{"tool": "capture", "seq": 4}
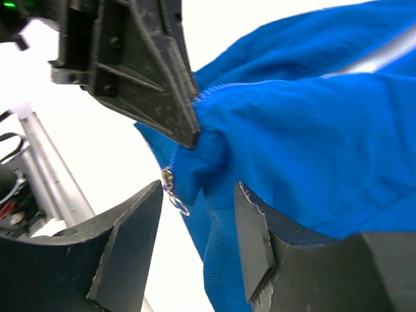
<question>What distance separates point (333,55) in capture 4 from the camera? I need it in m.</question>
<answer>approx. 0.31 meters</answer>
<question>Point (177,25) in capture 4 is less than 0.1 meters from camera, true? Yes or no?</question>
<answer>no</answer>
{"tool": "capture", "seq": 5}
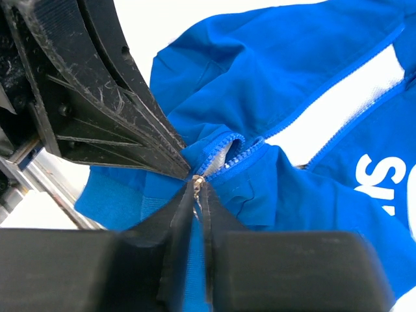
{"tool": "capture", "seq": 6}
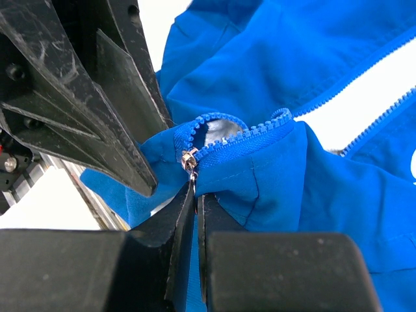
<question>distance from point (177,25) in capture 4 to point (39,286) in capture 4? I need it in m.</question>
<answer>approx. 0.16 meters</answer>
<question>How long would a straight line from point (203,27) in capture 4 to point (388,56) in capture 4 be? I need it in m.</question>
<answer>approx. 0.40 meters</answer>
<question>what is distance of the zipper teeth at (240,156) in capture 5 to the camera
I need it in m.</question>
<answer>approx. 0.17 meters</answer>
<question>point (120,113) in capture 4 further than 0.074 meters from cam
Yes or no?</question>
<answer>yes</answer>
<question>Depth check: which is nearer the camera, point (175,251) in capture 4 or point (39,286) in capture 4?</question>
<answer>point (39,286) in capture 4</answer>
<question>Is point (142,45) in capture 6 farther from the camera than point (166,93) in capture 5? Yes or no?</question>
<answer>no</answer>
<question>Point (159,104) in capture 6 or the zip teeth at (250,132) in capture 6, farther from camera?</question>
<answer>point (159,104) in capture 6</answer>
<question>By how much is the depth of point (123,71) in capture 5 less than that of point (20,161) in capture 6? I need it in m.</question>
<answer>0.21 meters</answer>
